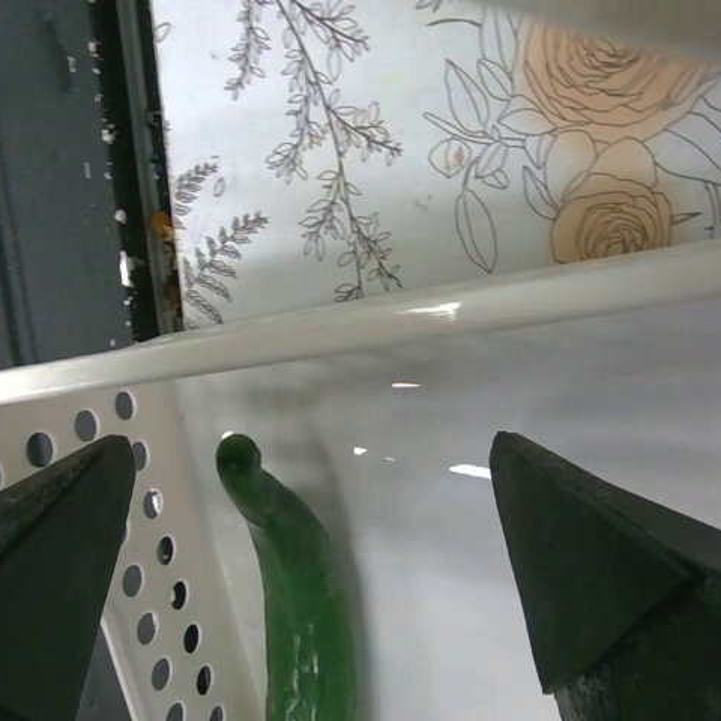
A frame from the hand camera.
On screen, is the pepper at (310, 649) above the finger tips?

no

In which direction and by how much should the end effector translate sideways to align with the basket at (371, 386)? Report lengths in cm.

right 1.6

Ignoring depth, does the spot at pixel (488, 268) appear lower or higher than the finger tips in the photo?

higher

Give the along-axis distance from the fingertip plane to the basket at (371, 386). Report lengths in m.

0.028

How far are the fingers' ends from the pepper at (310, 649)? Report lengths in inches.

2.7

